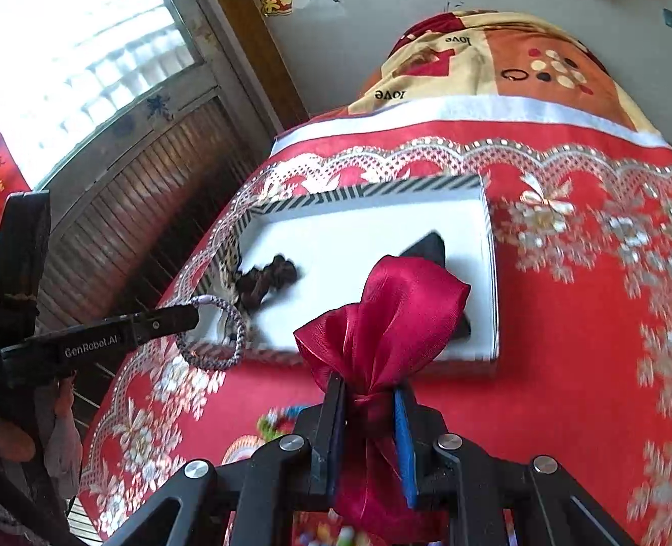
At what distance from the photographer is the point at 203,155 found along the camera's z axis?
0.651 m

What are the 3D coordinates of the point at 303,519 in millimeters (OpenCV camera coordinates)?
(-28, 180, 177)

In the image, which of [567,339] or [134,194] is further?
[134,194]

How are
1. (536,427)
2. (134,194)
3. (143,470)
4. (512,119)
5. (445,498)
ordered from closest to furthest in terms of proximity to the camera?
(445,498), (536,427), (143,470), (512,119), (134,194)

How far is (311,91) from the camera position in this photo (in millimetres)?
807

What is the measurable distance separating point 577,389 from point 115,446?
20.13 inches

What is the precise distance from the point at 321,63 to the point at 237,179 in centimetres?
39.5

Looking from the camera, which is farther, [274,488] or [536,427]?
[536,427]

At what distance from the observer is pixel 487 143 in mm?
357

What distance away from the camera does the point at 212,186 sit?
688 millimetres

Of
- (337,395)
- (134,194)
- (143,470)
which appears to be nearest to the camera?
(337,395)

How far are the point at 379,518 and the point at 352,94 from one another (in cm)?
90.3

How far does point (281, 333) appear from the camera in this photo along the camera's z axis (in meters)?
0.307

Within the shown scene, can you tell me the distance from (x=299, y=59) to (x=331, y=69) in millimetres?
99

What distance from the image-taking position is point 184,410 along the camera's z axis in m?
0.289

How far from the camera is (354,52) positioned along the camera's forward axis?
0.662 m

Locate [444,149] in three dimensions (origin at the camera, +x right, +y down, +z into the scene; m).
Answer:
(0.142, -0.170, 0.380)

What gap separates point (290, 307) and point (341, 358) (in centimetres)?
21.2

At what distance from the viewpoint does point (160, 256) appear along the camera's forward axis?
22.93 inches

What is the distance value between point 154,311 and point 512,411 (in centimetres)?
25.6

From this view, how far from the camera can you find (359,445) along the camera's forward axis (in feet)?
0.337

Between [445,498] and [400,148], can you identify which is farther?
[400,148]

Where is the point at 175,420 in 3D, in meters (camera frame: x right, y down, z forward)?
(-0.181, 0.156, 0.284)
